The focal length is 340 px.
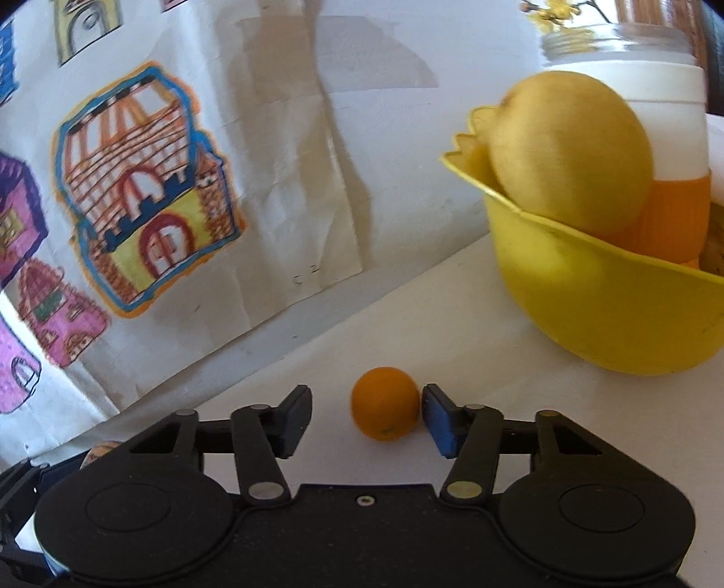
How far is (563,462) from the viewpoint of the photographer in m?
0.060

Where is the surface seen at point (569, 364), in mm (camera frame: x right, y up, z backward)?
(111, -29, -158)

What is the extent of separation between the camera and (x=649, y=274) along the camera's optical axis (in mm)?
74

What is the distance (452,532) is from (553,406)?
12.7 cm

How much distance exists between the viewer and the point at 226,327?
6.99 inches

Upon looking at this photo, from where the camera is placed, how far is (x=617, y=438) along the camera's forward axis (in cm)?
12.2

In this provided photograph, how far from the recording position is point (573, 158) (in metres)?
0.073

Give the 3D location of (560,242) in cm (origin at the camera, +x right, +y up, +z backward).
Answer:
(6.4, 2.3, -9.7)

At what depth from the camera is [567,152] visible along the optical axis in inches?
2.87

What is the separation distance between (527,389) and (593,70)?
0.490ft

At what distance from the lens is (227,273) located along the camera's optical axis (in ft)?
0.534

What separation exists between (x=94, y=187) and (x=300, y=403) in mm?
129

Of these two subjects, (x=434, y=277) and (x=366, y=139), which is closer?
(x=366, y=139)

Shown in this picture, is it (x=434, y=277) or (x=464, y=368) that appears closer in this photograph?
(x=464, y=368)

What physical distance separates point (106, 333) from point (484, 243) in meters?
0.256

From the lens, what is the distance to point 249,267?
0.169m

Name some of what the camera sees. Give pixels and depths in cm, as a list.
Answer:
- yellow bowl [601,311]: 10.8 cm
- small orange fruit [384,404]: 12.8 cm
- white worktop [453,334]: 19.3 cm

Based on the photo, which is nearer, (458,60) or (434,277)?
(458,60)
